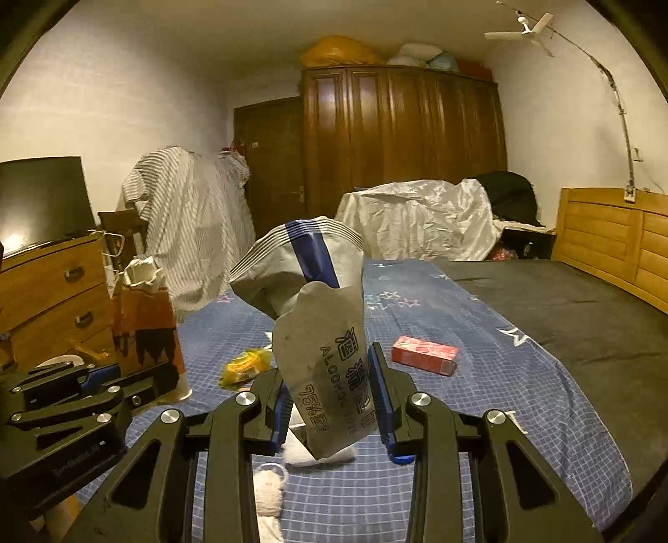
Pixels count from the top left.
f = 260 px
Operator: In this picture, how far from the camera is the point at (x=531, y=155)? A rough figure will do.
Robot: Estimated at 139 cm.
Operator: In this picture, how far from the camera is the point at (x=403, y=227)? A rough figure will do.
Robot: Estimated at 156 cm.
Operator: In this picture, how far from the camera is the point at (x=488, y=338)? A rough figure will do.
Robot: Estimated at 53 cm.
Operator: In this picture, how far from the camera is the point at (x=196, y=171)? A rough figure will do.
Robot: Estimated at 142 cm.
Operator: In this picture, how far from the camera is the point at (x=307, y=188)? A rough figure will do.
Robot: Estimated at 205 cm.
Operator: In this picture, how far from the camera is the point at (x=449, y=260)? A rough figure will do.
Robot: Estimated at 145 cm.
